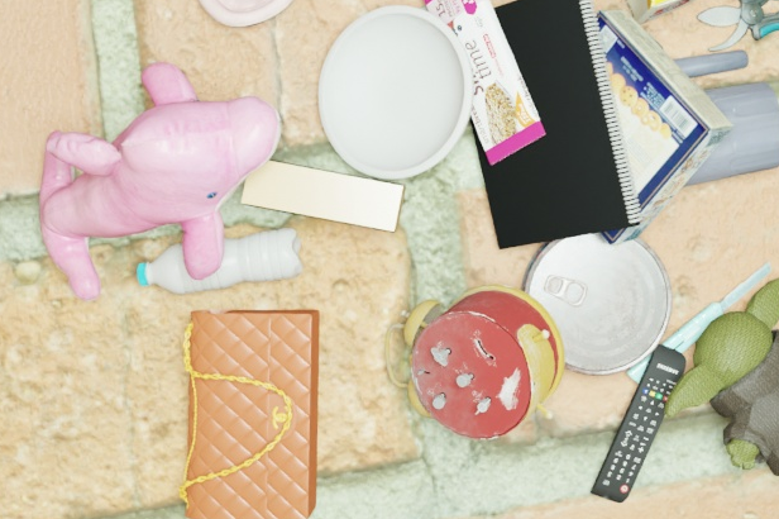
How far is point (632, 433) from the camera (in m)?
1.020
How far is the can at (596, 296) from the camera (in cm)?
102.7
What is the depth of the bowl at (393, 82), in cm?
101.2
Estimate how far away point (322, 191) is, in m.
0.971
